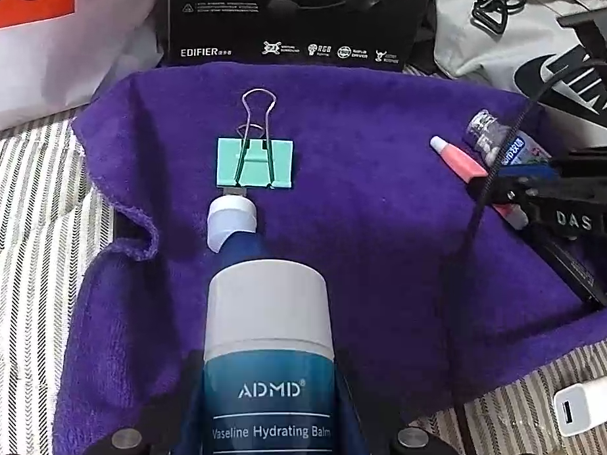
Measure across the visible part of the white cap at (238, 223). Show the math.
Real size ≈ 2.3 cm
Edge pixels: (207, 223), (256, 223)
Size in the image = 256 - 207 = 49 px
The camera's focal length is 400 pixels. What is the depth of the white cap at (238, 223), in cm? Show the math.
Distance = focal length · real size / size in the image = 400 · 2.3 / 49 = 18.8 cm
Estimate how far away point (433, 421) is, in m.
0.165
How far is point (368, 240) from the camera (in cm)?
21.2
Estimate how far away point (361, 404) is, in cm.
8.5
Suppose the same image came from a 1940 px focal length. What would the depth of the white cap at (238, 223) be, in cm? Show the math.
Distance = focal length · real size / size in the image = 1940 · 2.3 / 49 = 91.1 cm
